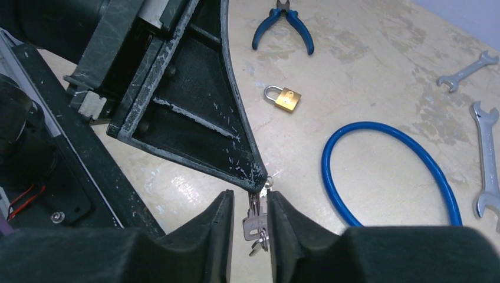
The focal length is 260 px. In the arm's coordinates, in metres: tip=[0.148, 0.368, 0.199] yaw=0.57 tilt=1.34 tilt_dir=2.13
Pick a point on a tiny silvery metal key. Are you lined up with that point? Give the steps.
Tiny silvery metal key: at (255, 226)
Spot straight below the gripper: (251, 190)
Gap right in the picture ≈ 0.003 m
Gap up in the picture ≈ -0.015 m
Picture right, in the arm's axes = (cos(yaw), sin(yaw)) = (cos(0.57), sin(0.57)) = (0.842, 0.540)
Picture up, in the arm's axes = (-sin(yaw), cos(yaw)) = (-0.540, 0.842)
Move = gap right · picture right + gap up · picture up = 0.003 · (0.842, 0.540) + (-0.015) · (-0.540, 0.842) = (0.011, -0.011) m
Goal = tip + move = (0.148, 0.368) + (0.011, -0.011) = (0.159, 0.357) m
Distance to move = √(0.011² + (-0.011)²) = 0.016 m
Lined up (within 0.02 m)? 0.016 < 0.02, so yes
